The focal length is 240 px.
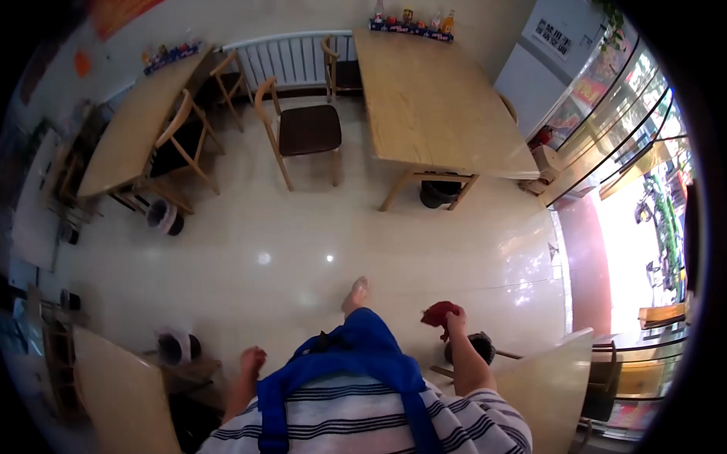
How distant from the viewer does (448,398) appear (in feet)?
0.723

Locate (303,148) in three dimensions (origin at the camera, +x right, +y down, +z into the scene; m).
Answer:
(-0.297, -0.399, 1.123)

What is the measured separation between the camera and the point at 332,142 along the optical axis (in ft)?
3.709

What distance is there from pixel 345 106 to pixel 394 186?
78.4cm

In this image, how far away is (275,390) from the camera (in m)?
0.206

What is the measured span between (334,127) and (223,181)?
863 mm

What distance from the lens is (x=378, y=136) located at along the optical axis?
2.629ft

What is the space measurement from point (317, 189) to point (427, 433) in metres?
1.389

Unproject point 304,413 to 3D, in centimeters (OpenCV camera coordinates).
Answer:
(-5.9, 20.1, 18.9)

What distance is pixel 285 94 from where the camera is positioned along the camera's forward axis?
1.690m

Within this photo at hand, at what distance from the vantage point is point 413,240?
1566 mm

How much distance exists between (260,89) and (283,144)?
0.332 metres

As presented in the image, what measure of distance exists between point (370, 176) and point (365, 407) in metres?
1.401

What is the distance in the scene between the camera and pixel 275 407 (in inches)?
7.15

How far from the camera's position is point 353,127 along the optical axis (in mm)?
1613

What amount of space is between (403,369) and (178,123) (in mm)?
1290

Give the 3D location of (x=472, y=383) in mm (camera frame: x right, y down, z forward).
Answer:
(230, 308, 361)

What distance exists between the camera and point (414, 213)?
59.43 inches
